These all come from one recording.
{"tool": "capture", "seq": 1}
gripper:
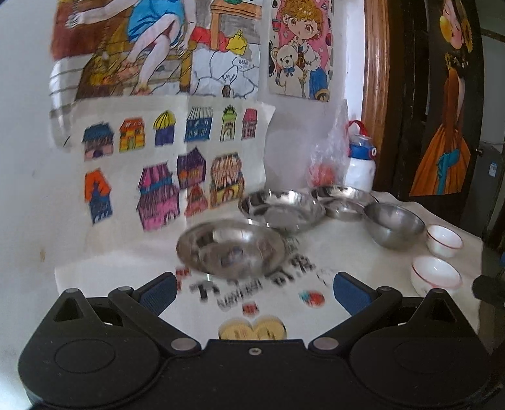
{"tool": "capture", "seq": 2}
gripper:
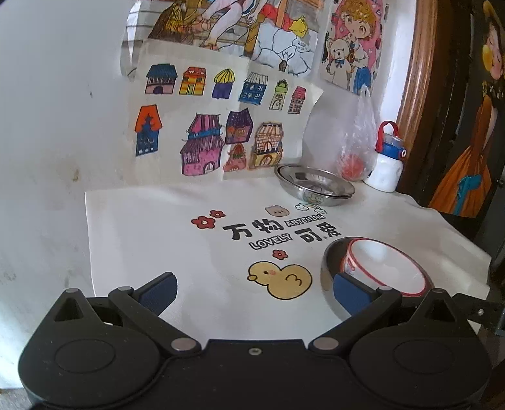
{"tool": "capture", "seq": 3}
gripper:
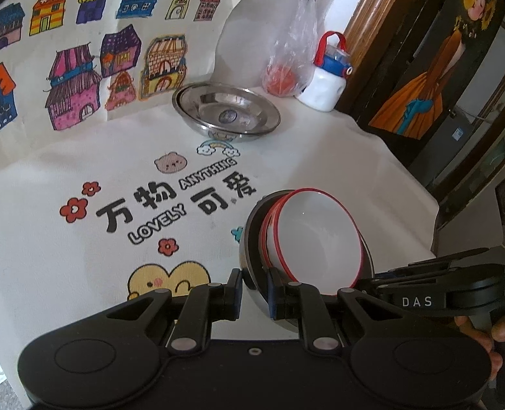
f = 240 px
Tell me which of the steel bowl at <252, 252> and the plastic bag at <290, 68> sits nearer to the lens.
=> The steel bowl.
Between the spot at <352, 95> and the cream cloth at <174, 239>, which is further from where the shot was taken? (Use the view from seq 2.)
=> The spot at <352, 95>.
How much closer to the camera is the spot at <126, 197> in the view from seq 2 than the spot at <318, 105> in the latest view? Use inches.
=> 7.4 inches.
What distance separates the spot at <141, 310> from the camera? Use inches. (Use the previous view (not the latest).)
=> About 2.9 inches.
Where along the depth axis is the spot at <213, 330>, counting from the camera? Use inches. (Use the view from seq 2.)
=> About 7.0 inches.
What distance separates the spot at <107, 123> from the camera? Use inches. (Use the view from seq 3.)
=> About 11.3 inches.
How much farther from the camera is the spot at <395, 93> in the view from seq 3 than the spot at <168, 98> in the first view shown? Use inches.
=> 16.8 inches.
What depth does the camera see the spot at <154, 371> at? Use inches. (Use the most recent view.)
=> About 1.7 inches.
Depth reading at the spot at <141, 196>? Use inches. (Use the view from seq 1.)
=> About 14.2 inches.
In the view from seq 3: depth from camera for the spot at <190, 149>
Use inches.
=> About 12.0 inches.
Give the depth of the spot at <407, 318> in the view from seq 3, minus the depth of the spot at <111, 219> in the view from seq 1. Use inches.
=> -10.8 inches.
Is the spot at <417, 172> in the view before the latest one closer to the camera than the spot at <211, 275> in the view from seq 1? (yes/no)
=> No.
